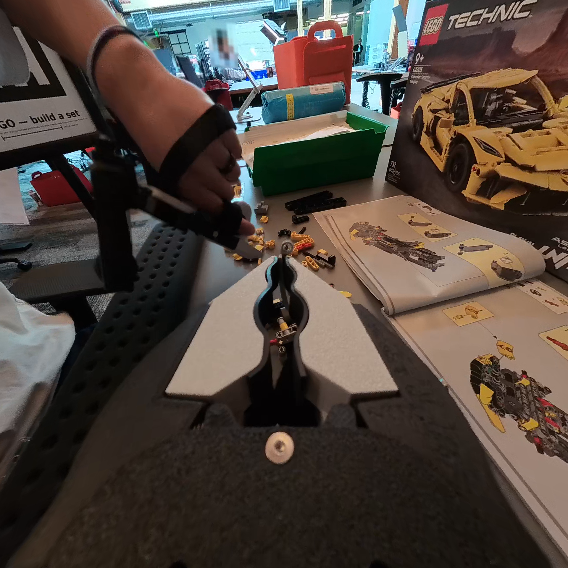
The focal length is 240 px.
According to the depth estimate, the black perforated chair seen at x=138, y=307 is 0.28 m from the camera.
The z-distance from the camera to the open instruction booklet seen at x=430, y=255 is 0.32 m.
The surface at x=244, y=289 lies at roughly 0.10 m from the camera.
